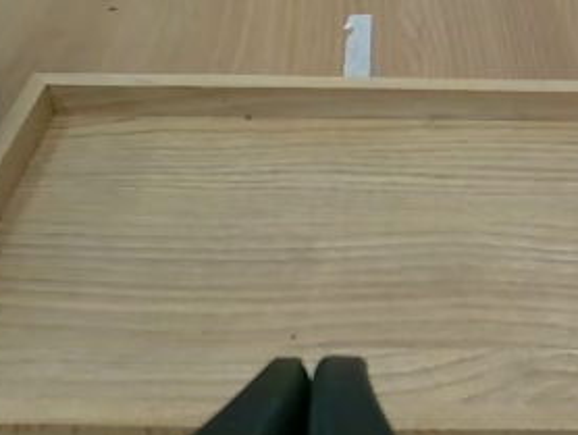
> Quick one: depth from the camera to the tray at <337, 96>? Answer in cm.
32.4 cm
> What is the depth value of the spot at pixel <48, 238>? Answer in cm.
29.4 cm
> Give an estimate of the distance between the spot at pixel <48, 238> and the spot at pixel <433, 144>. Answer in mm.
145 mm
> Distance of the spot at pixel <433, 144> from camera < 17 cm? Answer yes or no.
No
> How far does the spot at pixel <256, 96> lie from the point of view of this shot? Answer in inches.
12.9 in
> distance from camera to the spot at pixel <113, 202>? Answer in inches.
12.0 in
